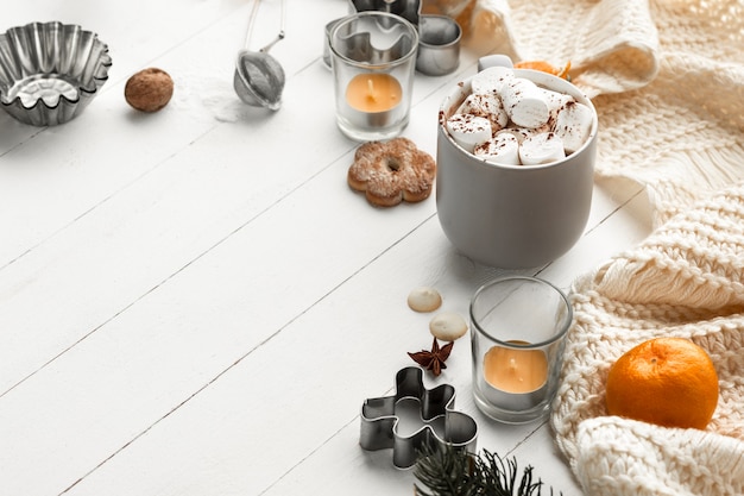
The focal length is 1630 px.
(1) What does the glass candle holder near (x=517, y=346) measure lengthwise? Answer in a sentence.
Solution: The object referred to as the glass candle holder near (x=517, y=346) is roughly 7.9 cm long.
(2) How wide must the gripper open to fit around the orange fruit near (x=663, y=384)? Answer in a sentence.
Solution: The width across the orange fruit near (x=663, y=384) works out to 5.6 cm.
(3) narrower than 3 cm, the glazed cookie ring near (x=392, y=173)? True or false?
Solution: False.
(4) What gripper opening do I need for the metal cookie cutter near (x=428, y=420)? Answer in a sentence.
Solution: The metal cookie cutter near (x=428, y=420) has a width of 6.0 cm.
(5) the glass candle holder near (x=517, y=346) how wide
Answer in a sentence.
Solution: A grasp on the glass candle holder near (x=517, y=346) requires a jaw opening of about 4.9 cm.
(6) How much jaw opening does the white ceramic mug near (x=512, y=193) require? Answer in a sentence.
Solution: A gripper closing on the white ceramic mug near (x=512, y=193) needs an opening of about 8.7 cm.
